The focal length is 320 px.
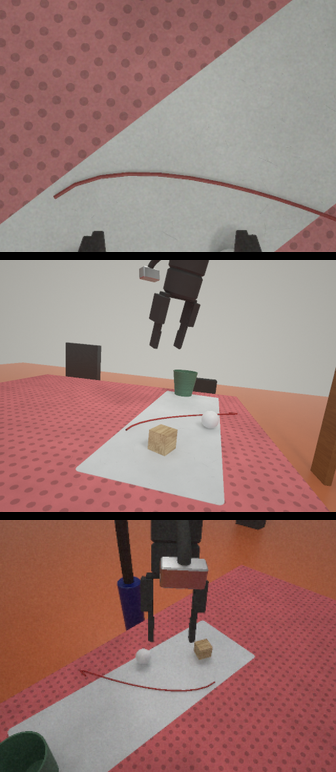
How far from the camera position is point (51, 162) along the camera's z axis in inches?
12.70

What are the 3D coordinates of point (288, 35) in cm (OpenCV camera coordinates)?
(12.3, -9.3, 32.2)

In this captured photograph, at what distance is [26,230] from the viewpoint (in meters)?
0.33

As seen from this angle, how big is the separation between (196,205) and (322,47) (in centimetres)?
20.8

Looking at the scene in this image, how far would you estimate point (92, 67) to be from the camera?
0.32 meters

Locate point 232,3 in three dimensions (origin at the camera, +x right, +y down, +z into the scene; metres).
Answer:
(0.065, -0.123, 0.317)

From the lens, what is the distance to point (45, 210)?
326mm

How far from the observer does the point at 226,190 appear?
13.12 inches

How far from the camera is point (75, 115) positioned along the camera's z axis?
31.9 centimetres

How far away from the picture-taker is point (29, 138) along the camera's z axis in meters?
0.32

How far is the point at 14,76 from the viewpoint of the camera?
313 millimetres

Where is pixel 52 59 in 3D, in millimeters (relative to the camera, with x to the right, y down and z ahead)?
(-112, -65, 314)

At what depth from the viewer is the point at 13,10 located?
308mm
